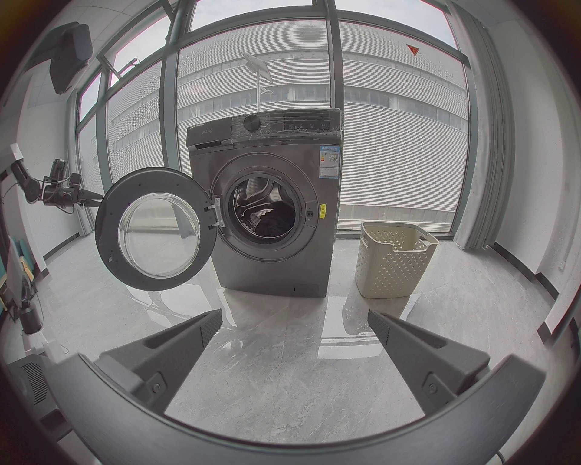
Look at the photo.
Estimate, in the real 3D scene, the distance from the spot at pixel (310,138) to the spot at pixel (261,335).
A) 545 mm B) 782 mm C) 1123 mm D) 379 mm
-> B
Range to the spot at pixel (271,345)?
A) 219 mm B) 138 mm C) 349 mm D) 554 mm
-> D
At what distance from the camera does the spot at pixel (309,344) appear?
A) 557 mm B) 359 mm C) 231 mm
-> A
i need the depth for the spot at pixel (154,269)
A) 720 mm B) 1147 mm C) 451 mm
-> C
Distance, the spot at pixel (185,264) to the spot at pixel (154,269)?
A) 26 mm B) 120 mm C) 258 mm D) 56 mm
-> B
Tell me how far into the scene the spot at pixel (185,264) sits, measured from the camera.
A) 262 mm B) 541 mm
-> B
camera to the spot at pixel (288,329) distance pls
A) 621 mm B) 309 mm C) 154 mm
-> A
Which is the far one, the spot at pixel (261,335) or the spot at pixel (310,138)?
A) the spot at pixel (310,138) B) the spot at pixel (261,335)
-> B
